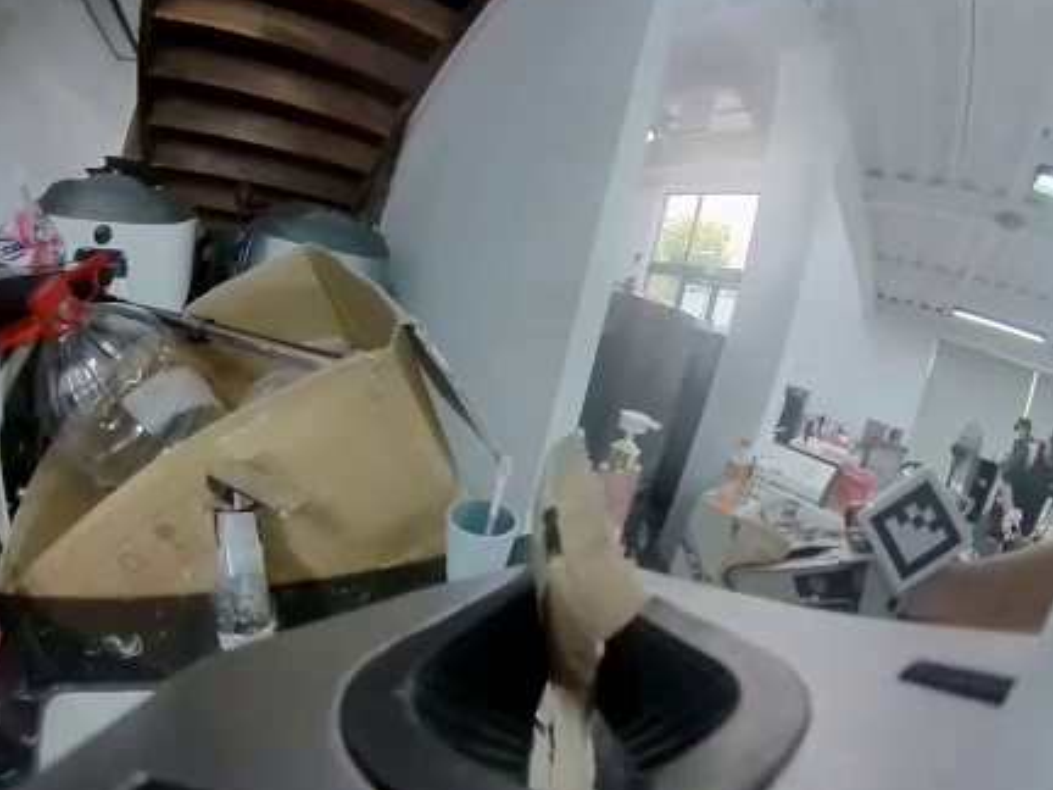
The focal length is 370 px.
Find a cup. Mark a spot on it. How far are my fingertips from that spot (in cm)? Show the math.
Where the fingertips would meet: at (587, 557), depth ≈ 11.0 cm
Cup: at (478, 544), depth ≈ 37.0 cm
Forward = object depth − fingertip depth = 37.0 − 11.0 = 26.0 cm
Right of the fingertips ≈ -9.7 cm
Down from the fingertips ≈ 11.3 cm
Distance = √(forward² + right² + down²) = √(26.0² + (-9.7)² + 11.3²) = 30.0 cm
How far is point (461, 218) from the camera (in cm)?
122.6
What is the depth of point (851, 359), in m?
4.458
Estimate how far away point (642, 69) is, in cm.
69.8
